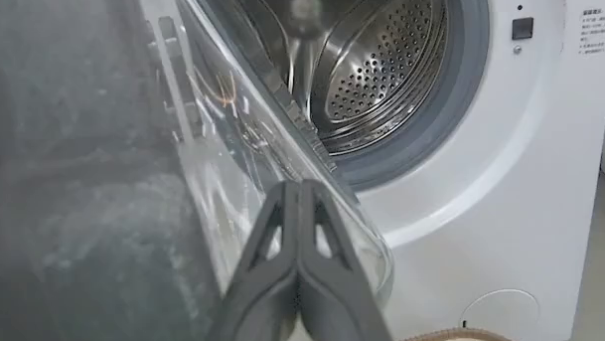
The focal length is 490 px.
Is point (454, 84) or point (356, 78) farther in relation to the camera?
point (356, 78)

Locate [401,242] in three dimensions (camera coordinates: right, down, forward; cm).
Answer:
(12.0, 8.8, 59.3)

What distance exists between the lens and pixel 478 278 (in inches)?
24.62

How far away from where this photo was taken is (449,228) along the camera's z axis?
0.588 metres

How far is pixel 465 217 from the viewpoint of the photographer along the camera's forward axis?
58.3 cm

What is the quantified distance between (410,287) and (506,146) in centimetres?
21.4

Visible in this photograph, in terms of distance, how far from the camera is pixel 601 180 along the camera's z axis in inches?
43.43

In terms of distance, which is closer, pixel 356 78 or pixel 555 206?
pixel 555 206

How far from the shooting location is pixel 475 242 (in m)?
0.599

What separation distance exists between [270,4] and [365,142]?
38.8 centimetres

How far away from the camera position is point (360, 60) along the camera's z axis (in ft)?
2.915

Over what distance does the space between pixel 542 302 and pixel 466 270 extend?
13.2 centimetres

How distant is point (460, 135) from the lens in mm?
557

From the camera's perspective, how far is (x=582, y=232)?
602mm

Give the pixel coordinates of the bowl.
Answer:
(214, 118)

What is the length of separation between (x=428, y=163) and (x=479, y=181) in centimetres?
6.7

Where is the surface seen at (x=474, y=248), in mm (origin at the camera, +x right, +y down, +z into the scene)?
(213, 98, 604)
